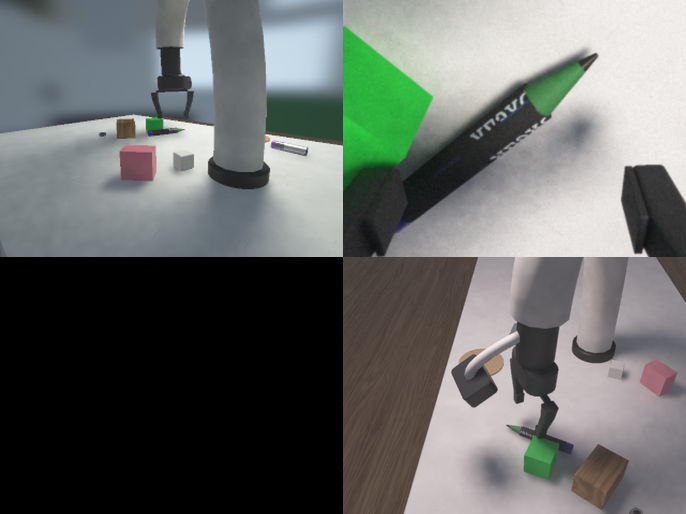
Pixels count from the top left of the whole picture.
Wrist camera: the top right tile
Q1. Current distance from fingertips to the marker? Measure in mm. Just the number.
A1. 31

